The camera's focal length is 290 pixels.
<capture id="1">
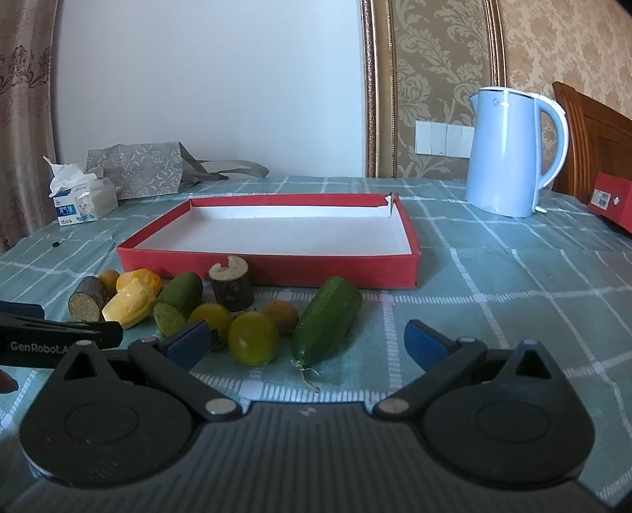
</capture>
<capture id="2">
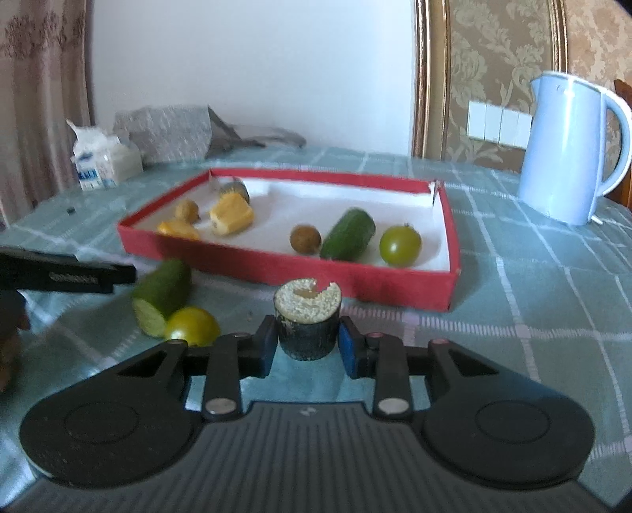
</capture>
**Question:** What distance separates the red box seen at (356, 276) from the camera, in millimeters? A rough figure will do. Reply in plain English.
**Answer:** In this image, the depth of the red box seen at (356, 276) is roughly 194 millimeters.

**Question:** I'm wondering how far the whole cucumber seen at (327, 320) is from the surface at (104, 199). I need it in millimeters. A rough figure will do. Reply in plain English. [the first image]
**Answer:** Taking depth into account, the surface at (104, 199) and the whole cucumber seen at (327, 320) are 577 millimeters apart.

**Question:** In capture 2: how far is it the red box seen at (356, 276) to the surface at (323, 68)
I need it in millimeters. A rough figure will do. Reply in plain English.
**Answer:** Straight-line distance, the red box seen at (356, 276) to the surface at (323, 68): 710 millimeters.

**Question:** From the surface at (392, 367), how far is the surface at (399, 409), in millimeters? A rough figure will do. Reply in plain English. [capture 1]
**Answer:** The surface at (392, 367) and the surface at (399, 409) sit about 135 millimeters from each other.

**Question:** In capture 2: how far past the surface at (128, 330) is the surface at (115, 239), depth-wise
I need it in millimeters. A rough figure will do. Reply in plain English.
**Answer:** Relative to the camera, the surface at (115, 239) is deeper than the surface at (128, 330) by 120 millimeters.

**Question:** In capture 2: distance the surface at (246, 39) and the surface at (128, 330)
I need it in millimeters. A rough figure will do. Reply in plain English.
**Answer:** The segment joining the surface at (246, 39) and the surface at (128, 330) has a length of 846 millimeters.

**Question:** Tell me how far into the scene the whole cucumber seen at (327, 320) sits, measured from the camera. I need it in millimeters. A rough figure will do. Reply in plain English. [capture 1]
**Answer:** Measured from the camera, the whole cucumber seen at (327, 320) is 189 millimeters away.

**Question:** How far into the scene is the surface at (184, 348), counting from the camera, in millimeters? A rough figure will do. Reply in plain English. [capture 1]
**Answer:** The camera sees the surface at (184, 348) at a depth of 97 millimeters.

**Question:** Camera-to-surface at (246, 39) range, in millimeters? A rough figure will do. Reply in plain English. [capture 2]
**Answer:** From the lens, the surface at (246, 39) is about 689 millimeters away.

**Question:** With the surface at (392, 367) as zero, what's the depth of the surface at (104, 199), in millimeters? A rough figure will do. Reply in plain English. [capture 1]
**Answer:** Taking the surface at (392, 367) as the reference, the surface at (104, 199) is farther away by 340 millimeters.

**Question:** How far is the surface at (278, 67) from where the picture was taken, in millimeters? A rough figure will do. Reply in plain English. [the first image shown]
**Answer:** Measured from the camera, the surface at (278, 67) is 742 millimeters away.

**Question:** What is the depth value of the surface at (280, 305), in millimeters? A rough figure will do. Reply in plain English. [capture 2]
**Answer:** The camera is separated from the surface at (280, 305) by 134 millimeters.

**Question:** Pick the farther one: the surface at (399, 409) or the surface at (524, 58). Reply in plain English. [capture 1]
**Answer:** Between the surface at (399, 409) and the surface at (524, 58), the more distant from the lens is the surface at (524, 58).

